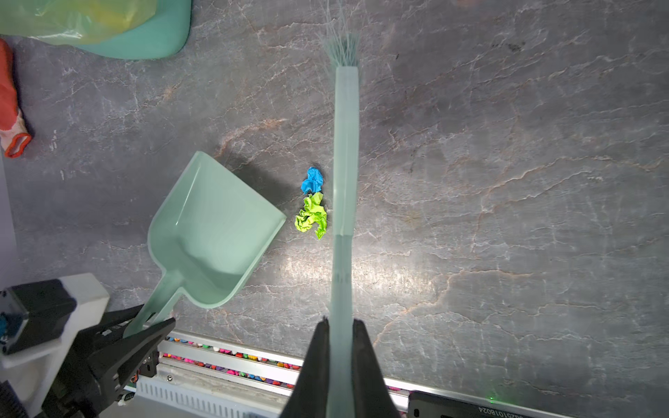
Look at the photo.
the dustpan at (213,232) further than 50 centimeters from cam no
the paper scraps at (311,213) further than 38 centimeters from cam no
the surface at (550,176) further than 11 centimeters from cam yes
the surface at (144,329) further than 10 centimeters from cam yes
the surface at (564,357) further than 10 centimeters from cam yes
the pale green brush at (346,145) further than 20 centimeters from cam no
